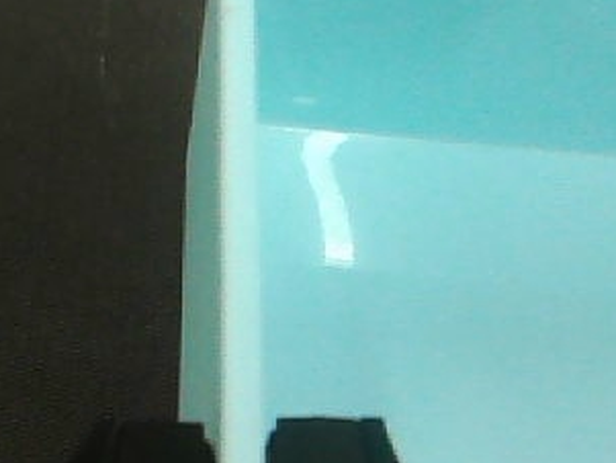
can see the bin: Yes.
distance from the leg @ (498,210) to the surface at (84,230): Leg not found.
the surface at (95,214) z-depth: 11.7 in.
